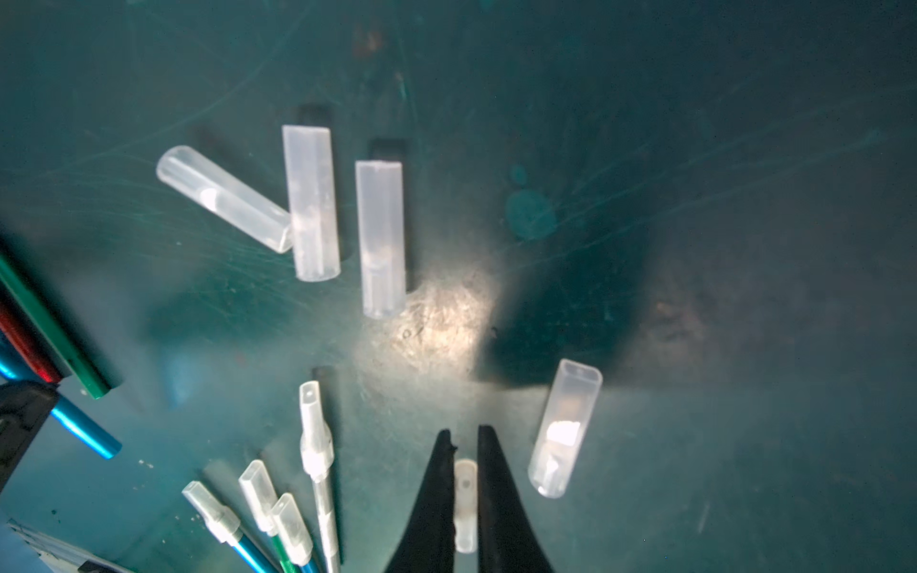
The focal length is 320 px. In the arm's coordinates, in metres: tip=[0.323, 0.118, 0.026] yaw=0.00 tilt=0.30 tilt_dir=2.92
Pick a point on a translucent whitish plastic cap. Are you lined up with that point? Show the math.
Translucent whitish plastic cap: at (466, 495)
Going straight down, the gripper lands at: (475, 408)
Error right in the picture ≈ 0.002 m
Error up in the picture ≈ -0.016 m
Picture right, in the arm's axes = (cos(yaw), sin(yaw)) = (cos(0.00), sin(0.00)) = (1.000, 0.000)
Picture up, in the arm's axes = (-sin(yaw), cos(yaw)) = (0.000, 1.000)
Move = error right * picture right + error up * picture up = 0.002 * (1.000, 0.000) + (-0.016) * (0.000, 1.000) = (0.002, -0.016) m
Goal = tip + move = (0.323, 0.118) + (0.002, -0.016) = (0.325, 0.102) m
Length of the move = sqrt(0.002^2 + (-0.016)^2) = 0.016 m
Lined up (within 0.02 m)? 0.016 < 0.02, so yes
